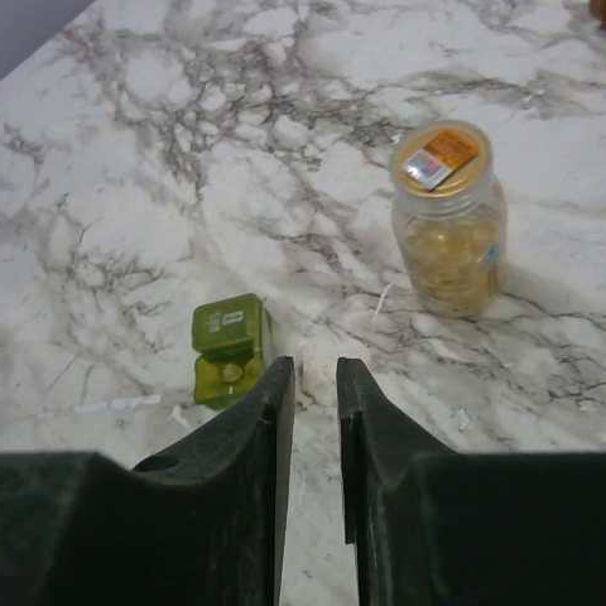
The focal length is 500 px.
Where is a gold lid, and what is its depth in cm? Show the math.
Location: (467, 176)
Endpoints: (395, 182), (486, 136)
Size in the image = sqrt((486 - 395)^2 + (182 - 136)^2) = 102 px
Physical size ≈ 3.9 cm
Distance = focal length * physical size / size in the image = 500 * 3.9 / 102 = 19.1 cm
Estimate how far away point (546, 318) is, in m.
0.25
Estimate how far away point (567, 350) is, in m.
0.24
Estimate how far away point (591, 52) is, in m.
0.32
